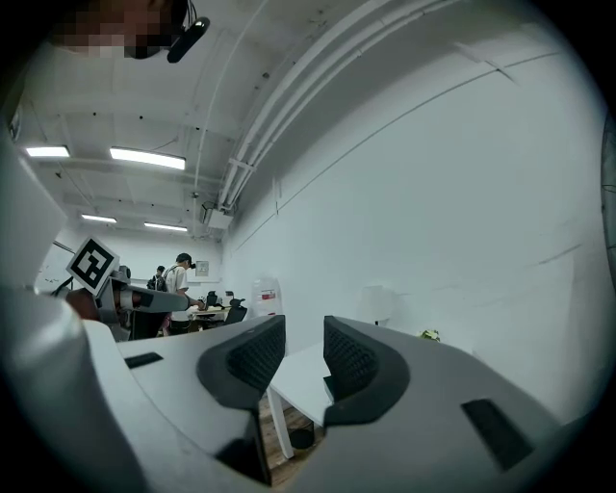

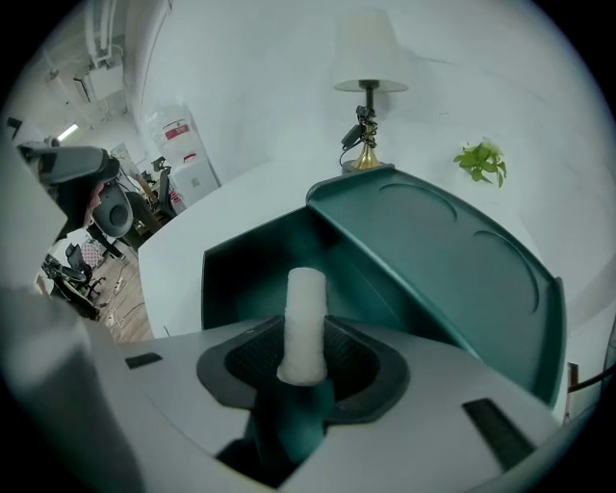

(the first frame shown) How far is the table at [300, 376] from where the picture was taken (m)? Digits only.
0.56
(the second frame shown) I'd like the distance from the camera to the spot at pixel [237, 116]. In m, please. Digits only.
0.52
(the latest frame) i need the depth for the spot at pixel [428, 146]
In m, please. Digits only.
0.27
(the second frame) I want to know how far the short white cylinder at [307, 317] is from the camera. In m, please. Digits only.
0.10
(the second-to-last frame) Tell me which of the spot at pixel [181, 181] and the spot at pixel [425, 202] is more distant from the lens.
spot at pixel [181, 181]
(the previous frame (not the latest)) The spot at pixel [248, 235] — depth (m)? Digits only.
2.74
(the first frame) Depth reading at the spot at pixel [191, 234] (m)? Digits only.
4.39
